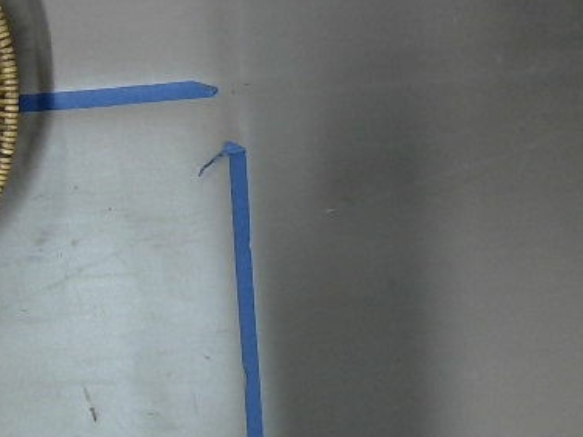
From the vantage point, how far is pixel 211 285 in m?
0.420

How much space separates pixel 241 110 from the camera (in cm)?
40.7

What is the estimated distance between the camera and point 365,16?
1.324ft

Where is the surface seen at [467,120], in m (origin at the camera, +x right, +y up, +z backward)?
(0.097, 0.054, -0.416)

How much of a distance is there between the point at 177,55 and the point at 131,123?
1.80 inches

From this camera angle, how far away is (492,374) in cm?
43.9

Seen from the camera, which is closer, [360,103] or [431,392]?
[360,103]

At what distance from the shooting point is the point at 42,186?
0.405 m

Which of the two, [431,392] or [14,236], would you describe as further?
[431,392]

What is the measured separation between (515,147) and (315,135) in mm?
112

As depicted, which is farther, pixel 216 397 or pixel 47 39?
pixel 216 397

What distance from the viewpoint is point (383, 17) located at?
1.327 feet

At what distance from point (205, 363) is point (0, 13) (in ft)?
0.737

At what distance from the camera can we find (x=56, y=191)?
406 millimetres

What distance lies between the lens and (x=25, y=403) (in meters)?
0.424

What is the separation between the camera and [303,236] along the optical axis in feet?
1.376

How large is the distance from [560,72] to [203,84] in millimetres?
196

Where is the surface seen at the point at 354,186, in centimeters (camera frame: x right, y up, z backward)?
(3.5, 1.8, -41.7)

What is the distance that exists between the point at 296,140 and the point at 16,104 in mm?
153

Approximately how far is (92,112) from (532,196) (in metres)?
0.254

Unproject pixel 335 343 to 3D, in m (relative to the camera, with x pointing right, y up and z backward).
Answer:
(0.026, -0.075, -0.430)
